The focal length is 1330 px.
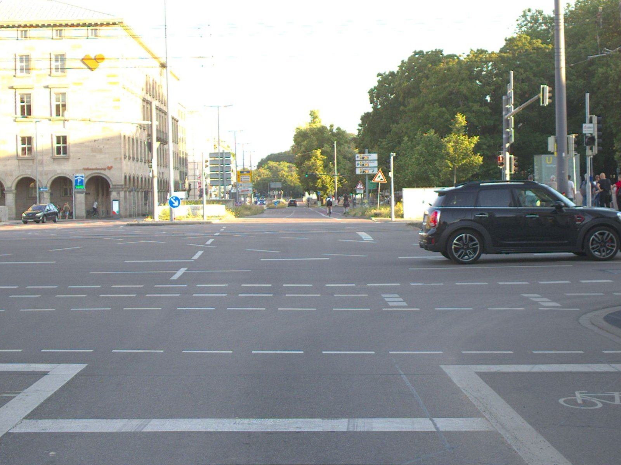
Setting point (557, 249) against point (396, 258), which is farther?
point (396, 258)

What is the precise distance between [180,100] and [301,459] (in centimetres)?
5749

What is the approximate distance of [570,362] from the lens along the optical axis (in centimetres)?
1269

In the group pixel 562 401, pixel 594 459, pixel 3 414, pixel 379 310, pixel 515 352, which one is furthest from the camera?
pixel 379 310

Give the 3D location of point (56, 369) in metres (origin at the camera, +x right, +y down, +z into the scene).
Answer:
(-2.30, 1.23, 12.05)

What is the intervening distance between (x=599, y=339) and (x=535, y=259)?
12.6 meters

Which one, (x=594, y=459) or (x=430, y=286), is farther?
(x=430, y=286)

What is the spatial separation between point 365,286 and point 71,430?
504 inches

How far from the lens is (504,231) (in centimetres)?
2591

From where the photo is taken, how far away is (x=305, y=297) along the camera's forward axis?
64.8 ft

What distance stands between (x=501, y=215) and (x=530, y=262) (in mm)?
1105

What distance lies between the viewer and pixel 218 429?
9.06m

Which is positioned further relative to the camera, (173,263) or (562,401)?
(173,263)

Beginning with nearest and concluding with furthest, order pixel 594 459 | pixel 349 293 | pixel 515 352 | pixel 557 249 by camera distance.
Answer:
pixel 594 459 < pixel 515 352 < pixel 349 293 < pixel 557 249

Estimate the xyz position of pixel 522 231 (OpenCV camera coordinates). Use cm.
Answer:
(412, -1, 2592)

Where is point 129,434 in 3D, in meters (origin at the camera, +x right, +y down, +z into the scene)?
(-1.20, 1.33, 8.80)

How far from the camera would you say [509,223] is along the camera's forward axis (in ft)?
84.9

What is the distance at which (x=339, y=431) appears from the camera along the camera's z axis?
29.4 feet

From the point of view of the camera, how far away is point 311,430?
906 cm

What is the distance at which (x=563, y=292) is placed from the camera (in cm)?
2046

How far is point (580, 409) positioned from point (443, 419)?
117 centimetres

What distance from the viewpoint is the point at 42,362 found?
12.5 meters

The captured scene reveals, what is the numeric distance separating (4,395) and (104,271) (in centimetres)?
1470
